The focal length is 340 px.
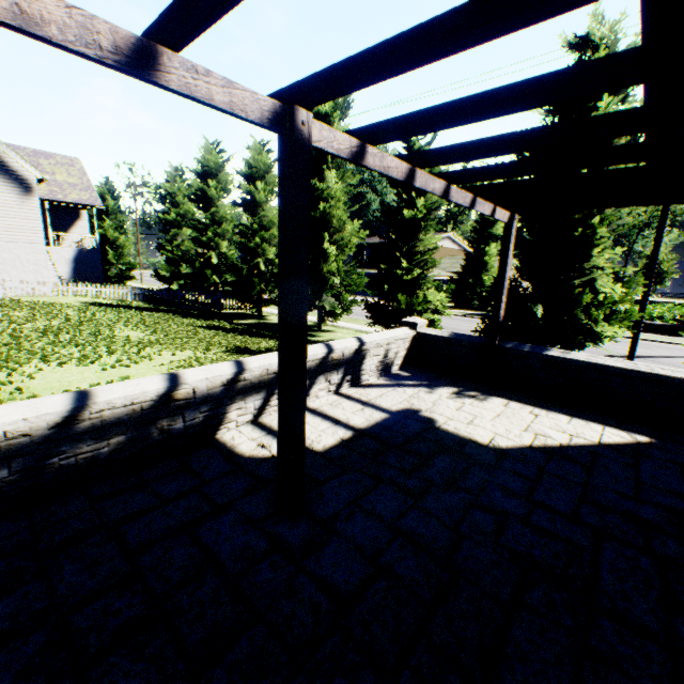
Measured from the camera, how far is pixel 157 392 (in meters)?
3.48

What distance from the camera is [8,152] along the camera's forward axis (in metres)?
16.4

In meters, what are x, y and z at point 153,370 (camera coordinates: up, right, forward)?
(-0.61, -4.07, 7.39)

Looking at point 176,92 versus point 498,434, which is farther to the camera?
point 498,434

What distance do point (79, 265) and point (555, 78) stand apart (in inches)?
1355

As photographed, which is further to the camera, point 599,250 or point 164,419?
point 599,250

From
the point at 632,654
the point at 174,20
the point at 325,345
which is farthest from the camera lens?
the point at 325,345

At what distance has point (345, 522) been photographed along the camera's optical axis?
283cm

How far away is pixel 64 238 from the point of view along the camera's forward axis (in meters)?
28.6

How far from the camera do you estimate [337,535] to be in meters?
2.68

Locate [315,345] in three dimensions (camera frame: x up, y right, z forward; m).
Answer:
(-0.06, -0.41, 5.30)

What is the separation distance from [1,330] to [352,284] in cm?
1417

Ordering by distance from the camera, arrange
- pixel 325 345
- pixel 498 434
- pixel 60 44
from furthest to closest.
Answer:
pixel 325 345
pixel 498 434
pixel 60 44

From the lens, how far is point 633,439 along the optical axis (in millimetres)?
4496

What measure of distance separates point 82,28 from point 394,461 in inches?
152

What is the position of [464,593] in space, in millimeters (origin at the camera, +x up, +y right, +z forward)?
(-1652, 803, 2244)

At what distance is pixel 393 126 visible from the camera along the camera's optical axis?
264 centimetres

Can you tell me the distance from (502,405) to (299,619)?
176 inches

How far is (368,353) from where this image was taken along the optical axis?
6188 millimetres

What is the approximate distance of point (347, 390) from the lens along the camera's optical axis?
5812 millimetres

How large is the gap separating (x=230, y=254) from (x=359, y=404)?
854 inches

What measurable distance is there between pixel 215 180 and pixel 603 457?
2684 centimetres

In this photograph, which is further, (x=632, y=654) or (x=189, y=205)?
(x=189, y=205)
